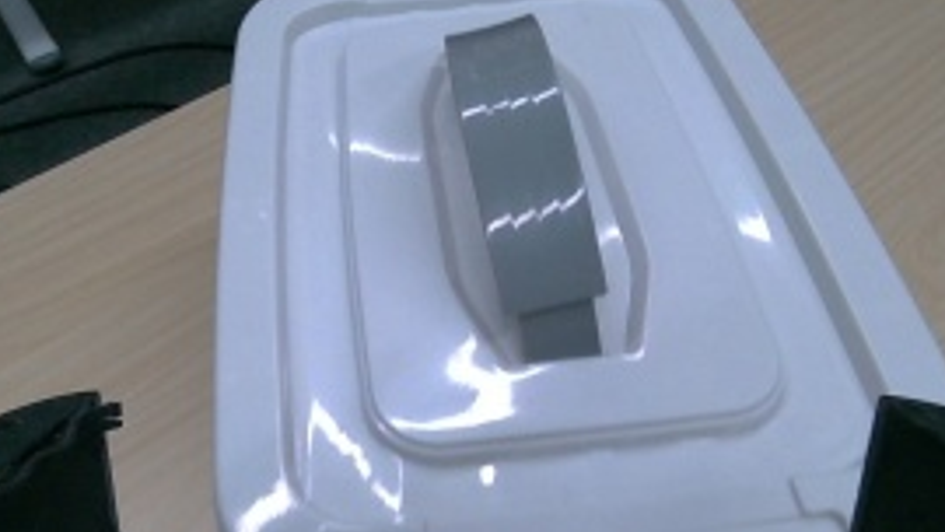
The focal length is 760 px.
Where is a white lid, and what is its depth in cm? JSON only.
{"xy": [470, 495], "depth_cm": 16.7}
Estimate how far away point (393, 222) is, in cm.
21.5
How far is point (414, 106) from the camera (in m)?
0.245
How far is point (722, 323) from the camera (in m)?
0.190
